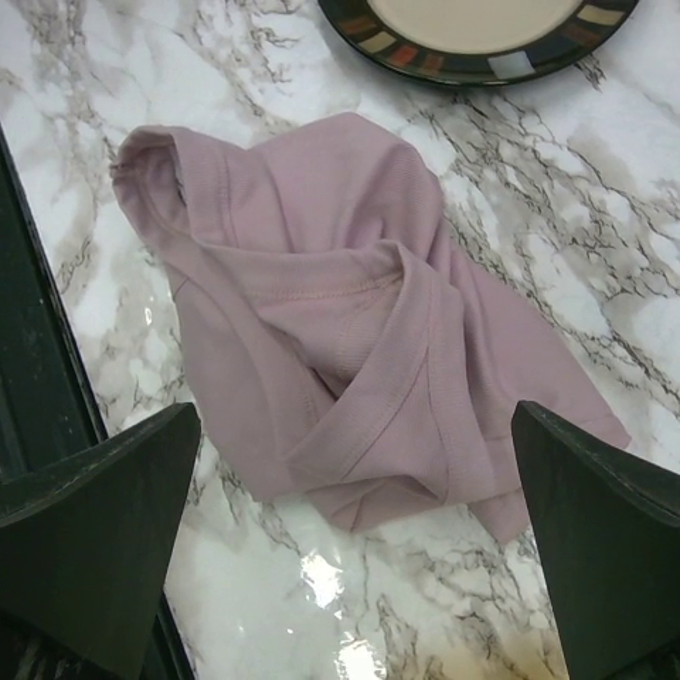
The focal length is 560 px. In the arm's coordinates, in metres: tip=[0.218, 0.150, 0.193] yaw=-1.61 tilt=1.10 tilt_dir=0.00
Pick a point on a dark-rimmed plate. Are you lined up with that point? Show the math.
Dark-rimmed plate: pixel (599, 24)
Going straight down, the gripper lands at: (379, 438)
Error right in the image ≈ 0.135 m
Error up in the image ≈ 0.252 m
Image right, in the arm's axes = (cos(yaw), sin(yaw)) = (cos(-1.61), sin(-1.61)) = (-0.039, -0.999)
Image up, in the arm's axes = (-sin(yaw), cos(yaw)) = (0.999, -0.039)
Move = error right × image right + error up × image up = 0.135 × (-0.039, -0.999) + 0.252 × (0.999, -0.039) = (0.246, -0.145) m
Target = tip + move = (0.218, 0.150) + (0.246, -0.145) = (0.464, 0.005) m
Length of the move = √(0.246² + (-0.145)²) = 0.286 m
Lined up (within 0.02 m)? 0.286 ≥ 0.02, so no
